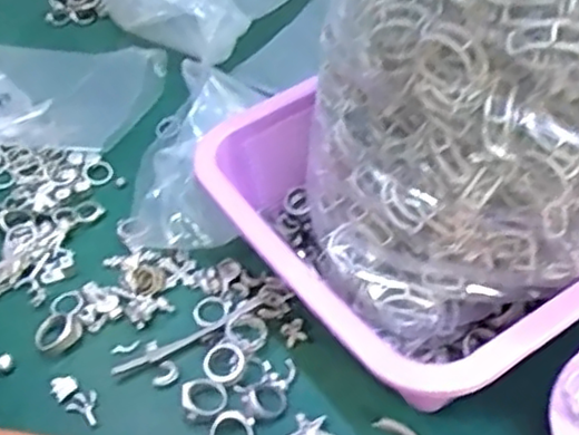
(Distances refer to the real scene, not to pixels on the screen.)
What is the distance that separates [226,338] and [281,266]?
8.4cm

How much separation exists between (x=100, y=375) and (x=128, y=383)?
0.057 feet

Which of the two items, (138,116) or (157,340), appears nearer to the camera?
(157,340)

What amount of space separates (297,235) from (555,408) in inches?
7.58

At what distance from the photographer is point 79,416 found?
41.4cm

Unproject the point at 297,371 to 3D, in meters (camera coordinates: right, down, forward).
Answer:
(0.004, 0.086, 0.422)

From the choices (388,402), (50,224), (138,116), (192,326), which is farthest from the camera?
(138,116)

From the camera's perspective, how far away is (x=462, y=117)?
29.4 centimetres

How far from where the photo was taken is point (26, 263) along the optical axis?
48.2cm

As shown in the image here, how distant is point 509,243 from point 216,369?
175mm

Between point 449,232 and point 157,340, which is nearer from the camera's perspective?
point 449,232

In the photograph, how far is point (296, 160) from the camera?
18.97 inches

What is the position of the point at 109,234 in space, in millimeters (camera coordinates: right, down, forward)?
(-124, 12, 507)

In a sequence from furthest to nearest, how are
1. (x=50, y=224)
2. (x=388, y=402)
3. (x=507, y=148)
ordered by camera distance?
(x=50, y=224) > (x=388, y=402) > (x=507, y=148)

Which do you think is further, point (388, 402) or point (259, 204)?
point (259, 204)

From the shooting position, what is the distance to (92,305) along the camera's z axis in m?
0.460

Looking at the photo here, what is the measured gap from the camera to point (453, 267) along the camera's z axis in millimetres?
370

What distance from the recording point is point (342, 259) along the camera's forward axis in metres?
0.386

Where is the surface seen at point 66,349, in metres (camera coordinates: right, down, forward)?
(-0.134, 0.079, 0.443)

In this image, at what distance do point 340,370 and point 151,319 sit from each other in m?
0.118

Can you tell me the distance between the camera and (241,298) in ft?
1.506

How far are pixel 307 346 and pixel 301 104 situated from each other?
0.150 m

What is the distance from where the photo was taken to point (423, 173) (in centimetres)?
32.9
